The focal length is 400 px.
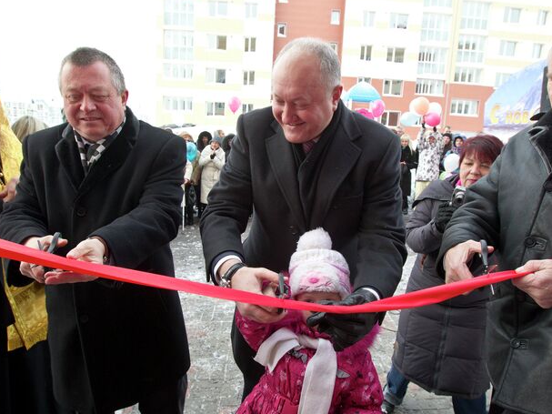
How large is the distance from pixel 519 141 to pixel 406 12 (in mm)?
43870

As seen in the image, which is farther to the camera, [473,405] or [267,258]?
[473,405]

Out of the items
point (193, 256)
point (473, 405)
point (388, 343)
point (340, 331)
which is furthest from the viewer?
point (193, 256)

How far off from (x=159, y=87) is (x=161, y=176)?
4147 cm

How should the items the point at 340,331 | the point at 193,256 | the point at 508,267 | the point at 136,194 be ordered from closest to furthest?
1. the point at 340,331
2. the point at 508,267
3. the point at 136,194
4. the point at 193,256

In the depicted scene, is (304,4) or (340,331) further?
(304,4)

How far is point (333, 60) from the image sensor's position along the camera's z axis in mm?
1650

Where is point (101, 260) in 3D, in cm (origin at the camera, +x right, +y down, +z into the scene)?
(-73, 22, 169)

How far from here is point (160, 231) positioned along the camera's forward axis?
198 cm

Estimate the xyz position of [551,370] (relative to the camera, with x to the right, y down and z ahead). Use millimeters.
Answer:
(1082, 643, 1511)

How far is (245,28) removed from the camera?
38.5 meters

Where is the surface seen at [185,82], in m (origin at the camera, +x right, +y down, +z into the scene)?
(-8.97, -12.33, 39.75)

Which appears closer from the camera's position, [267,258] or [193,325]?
[267,258]

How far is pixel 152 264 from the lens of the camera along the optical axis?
2202 millimetres

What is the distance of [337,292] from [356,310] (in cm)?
21

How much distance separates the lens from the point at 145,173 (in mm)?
2090

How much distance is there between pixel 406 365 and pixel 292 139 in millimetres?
2062

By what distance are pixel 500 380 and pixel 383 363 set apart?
7.86 ft

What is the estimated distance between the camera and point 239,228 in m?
2.01

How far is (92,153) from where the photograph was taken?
6.78 ft

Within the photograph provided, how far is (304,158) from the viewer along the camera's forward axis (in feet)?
6.06

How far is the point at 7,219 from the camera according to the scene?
1997 mm

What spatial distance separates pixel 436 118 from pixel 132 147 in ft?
47.3
